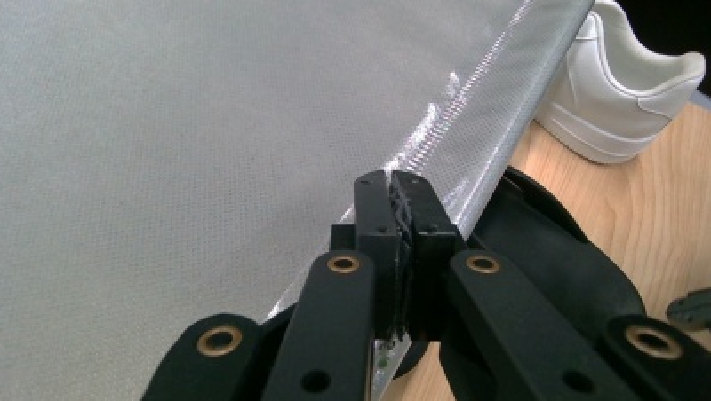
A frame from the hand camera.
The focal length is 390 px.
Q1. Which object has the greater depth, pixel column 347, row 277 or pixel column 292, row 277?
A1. pixel column 292, row 277

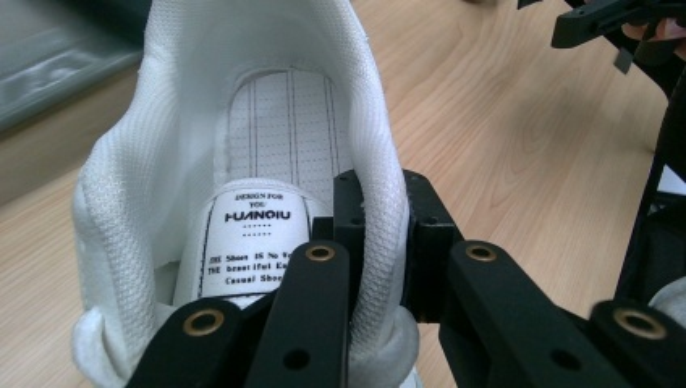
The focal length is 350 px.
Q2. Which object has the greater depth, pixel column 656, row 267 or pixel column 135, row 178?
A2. pixel column 656, row 267

